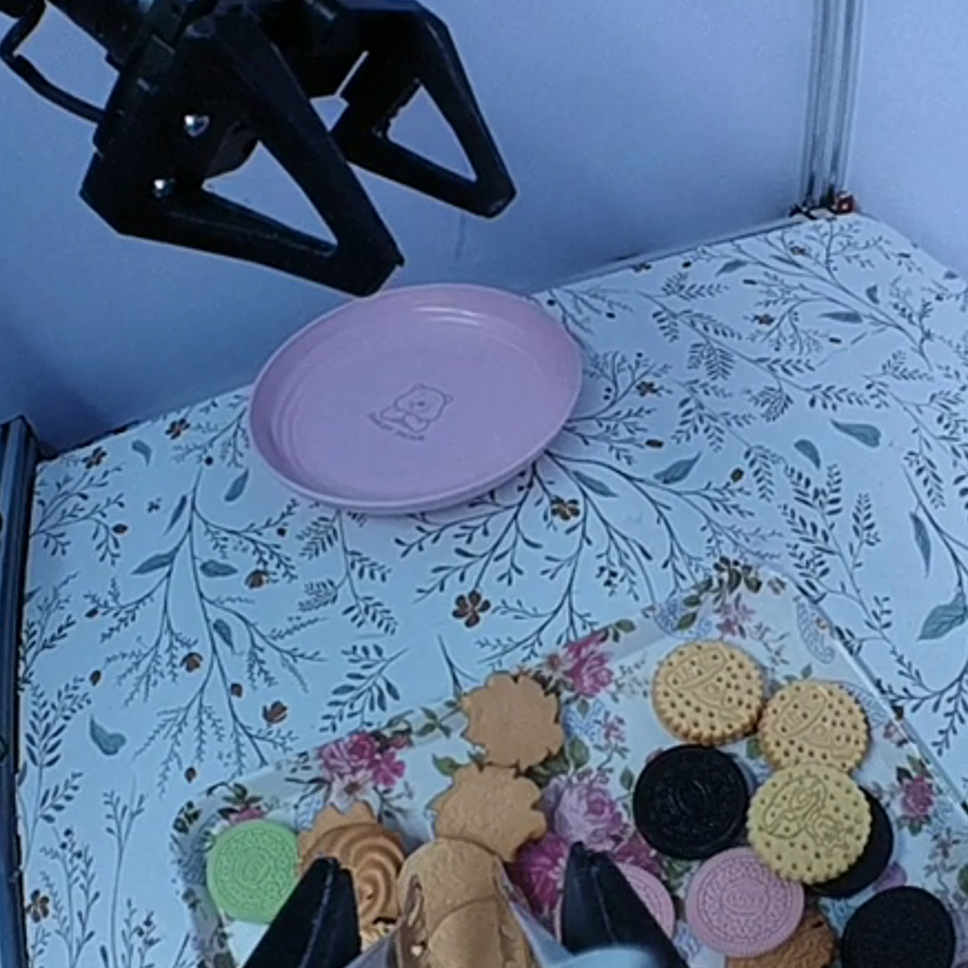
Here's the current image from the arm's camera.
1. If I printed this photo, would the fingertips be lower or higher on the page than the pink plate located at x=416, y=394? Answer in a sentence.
In the photo, the fingertips appear lower than the pink plate located at x=416, y=394.
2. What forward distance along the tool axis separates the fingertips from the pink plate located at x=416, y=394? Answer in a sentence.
I'd say 38.3 cm.
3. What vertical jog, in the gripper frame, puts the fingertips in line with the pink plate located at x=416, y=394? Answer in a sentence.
It's 5.0 cm down in the gripper's frame.
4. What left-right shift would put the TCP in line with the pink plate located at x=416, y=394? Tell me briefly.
About 2.1 cm left, I think.
